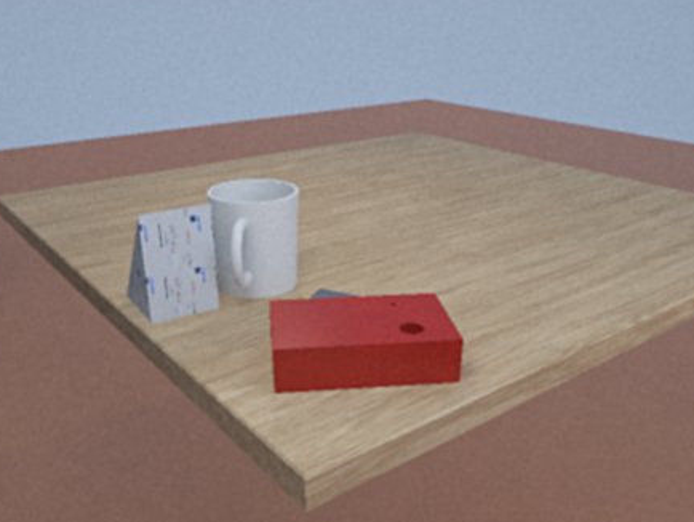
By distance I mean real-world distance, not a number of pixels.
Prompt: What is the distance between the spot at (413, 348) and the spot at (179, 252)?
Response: 9.6 in

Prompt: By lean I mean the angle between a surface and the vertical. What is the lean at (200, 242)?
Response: 0°

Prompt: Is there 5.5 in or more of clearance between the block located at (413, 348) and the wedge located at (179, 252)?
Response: nope

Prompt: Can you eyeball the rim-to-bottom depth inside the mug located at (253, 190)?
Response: 3.8 in

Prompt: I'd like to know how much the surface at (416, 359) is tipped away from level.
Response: 90°

